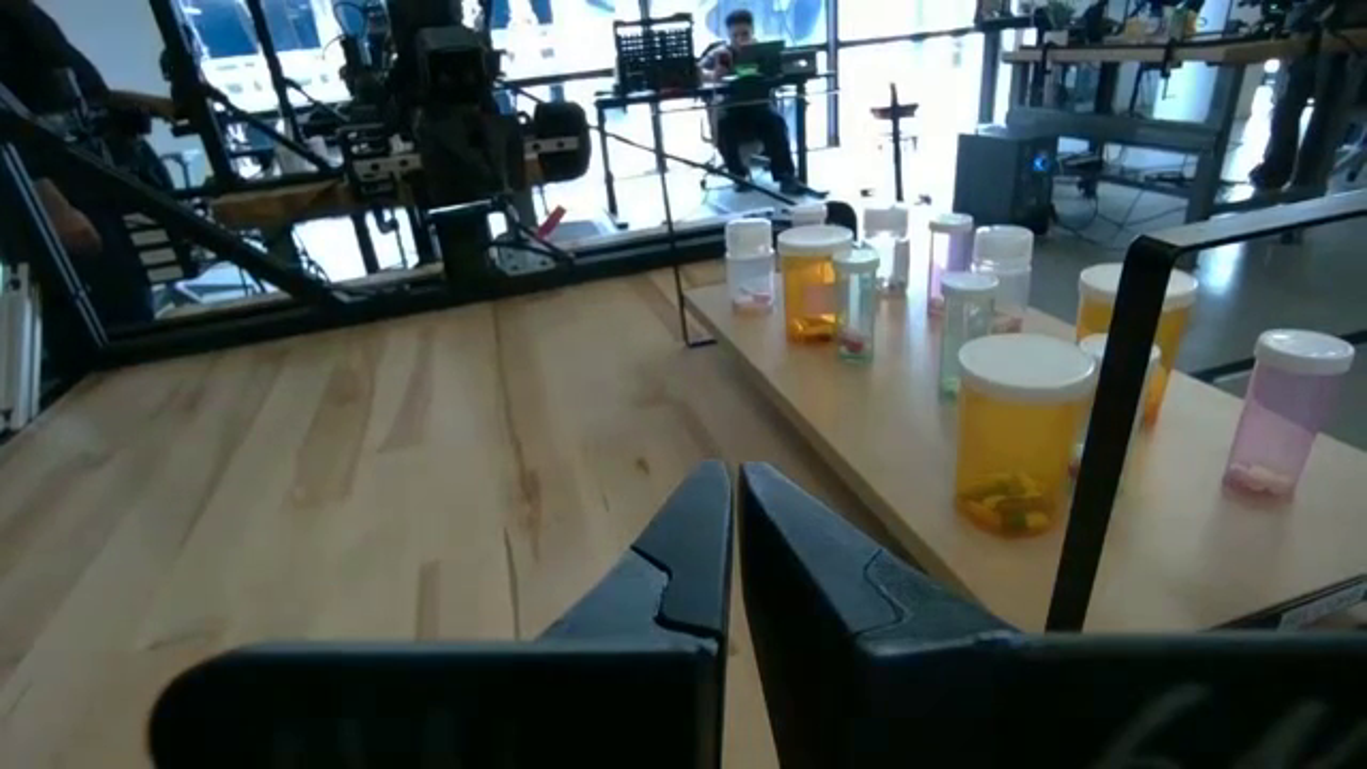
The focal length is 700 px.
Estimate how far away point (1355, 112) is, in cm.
272.0
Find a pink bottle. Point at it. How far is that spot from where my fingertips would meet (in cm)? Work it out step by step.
Where the fingertips would meet: pixel (747, 504), depth ≈ 10.9 cm
Pink bottle: pixel (1282, 417), depth ≈ 26.1 cm
Ahead = object depth − fingertip depth = 26.1 − 10.9 = 15.2 cm
Right of the fingertips ≈ 21.9 cm
Down from the fingertips ≈ -0.6 cm
Distance = √(ahead² + right² + down²) = √(15.2² + 21.9² + (-0.6)²) = 26.7 cm
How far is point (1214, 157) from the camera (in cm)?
276.3
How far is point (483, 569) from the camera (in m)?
0.344
